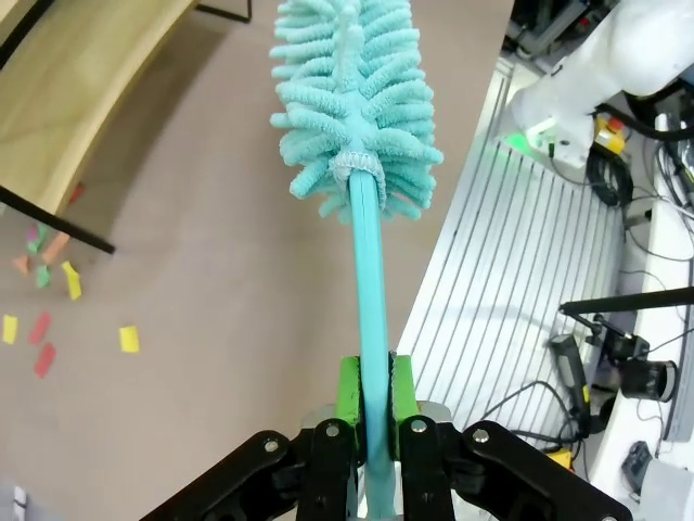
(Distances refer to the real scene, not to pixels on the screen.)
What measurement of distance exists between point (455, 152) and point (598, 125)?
48.9cm

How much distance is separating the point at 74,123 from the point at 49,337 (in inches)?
11.29

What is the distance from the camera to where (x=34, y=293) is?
40.6cm

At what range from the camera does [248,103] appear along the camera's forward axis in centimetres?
49.9

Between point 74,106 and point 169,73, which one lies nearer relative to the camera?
point 74,106

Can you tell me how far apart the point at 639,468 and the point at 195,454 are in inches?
33.71

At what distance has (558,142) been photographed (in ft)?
2.367

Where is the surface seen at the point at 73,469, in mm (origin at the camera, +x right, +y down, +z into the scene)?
(-383, 261, 389)

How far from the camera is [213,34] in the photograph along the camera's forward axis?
498mm

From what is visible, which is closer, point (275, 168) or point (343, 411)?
point (343, 411)

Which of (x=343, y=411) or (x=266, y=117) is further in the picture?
(x=266, y=117)

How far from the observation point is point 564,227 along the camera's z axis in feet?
2.495

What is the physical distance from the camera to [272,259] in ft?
1.584

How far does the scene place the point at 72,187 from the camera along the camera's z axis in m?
0.298

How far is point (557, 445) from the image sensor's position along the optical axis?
686 mm

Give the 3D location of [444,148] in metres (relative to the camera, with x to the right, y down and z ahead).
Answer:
(0.133, -0.192, 0.553)

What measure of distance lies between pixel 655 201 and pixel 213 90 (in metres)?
0.936

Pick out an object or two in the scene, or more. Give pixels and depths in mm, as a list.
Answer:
- shelf board [76, 76]: 298 mm
